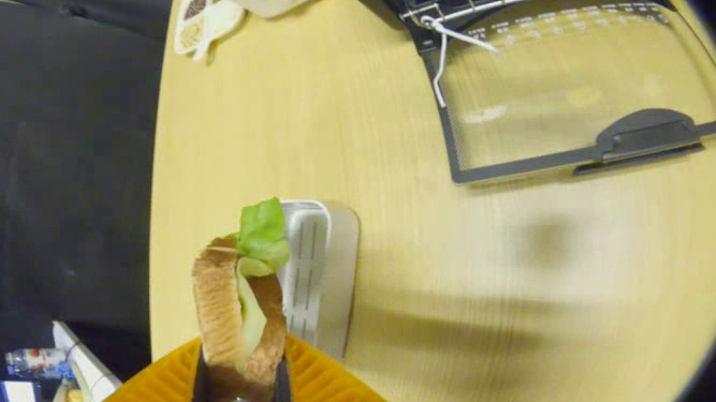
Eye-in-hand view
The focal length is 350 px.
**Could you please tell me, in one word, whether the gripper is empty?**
No

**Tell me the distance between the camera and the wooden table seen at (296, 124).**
approximately 0.343 m

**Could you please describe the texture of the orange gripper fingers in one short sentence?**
The orange fingers have a ribbed surface with raised ridges.

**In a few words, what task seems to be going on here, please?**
Handling a sandwich-like food item

